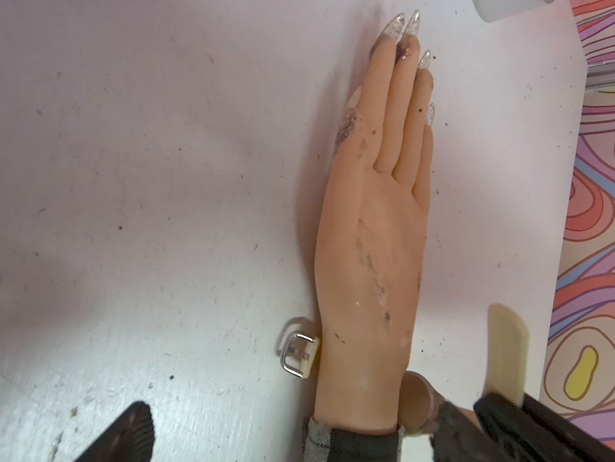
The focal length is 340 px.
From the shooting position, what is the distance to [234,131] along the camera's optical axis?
0.474 feet

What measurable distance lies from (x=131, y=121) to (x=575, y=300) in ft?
2.657

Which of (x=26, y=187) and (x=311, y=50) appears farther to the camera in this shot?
(x=311, y=50)

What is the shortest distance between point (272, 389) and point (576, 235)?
74.4cm

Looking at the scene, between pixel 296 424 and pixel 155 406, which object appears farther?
pixel 296 424

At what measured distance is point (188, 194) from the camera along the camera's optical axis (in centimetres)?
13.3

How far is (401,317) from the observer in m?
0.189

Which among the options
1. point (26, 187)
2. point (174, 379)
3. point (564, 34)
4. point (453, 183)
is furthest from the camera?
point (564, 34)

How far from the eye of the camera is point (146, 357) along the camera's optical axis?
5.05 inches

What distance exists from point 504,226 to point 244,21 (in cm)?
37.7

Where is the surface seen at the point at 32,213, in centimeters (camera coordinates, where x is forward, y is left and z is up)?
(9.8, 8.3, 0.5)

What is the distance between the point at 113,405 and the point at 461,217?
29.9 centimetres

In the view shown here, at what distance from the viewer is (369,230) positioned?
0.177 meters

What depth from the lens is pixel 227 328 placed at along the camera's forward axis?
15.3 centimetres

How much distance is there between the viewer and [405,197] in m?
0.203

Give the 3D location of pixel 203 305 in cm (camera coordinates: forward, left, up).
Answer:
(14.3, 4.5, -3.0)

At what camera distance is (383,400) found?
17.9cm

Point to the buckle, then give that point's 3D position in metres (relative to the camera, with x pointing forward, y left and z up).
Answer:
[297,353], at (0.186, 0.006, -0.062)
